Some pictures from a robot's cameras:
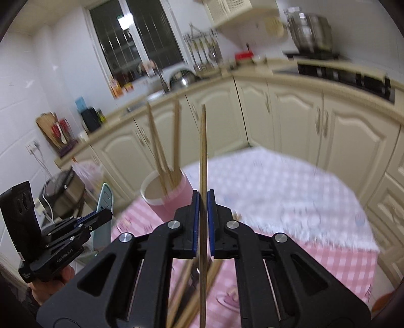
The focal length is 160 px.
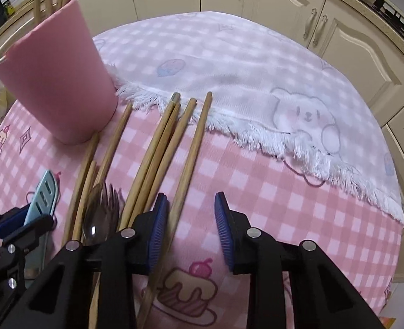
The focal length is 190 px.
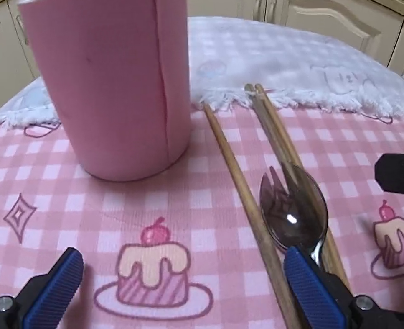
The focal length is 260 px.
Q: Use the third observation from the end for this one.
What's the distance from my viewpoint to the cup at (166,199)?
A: The cup at (166,199) sits about 21.2 centimetres away.
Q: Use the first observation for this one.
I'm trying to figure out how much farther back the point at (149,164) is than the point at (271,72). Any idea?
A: The gap is 44.9 centimetres.
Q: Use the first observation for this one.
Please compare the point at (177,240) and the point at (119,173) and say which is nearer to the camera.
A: The point at (177,240).
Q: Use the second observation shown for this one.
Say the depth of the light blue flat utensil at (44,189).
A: Maybe 11.4 centimetres.
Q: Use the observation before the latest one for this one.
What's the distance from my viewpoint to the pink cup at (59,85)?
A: The depth is 8.9 centimetres.
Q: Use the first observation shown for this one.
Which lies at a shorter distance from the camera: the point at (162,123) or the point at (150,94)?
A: Should be the point at (162,123).
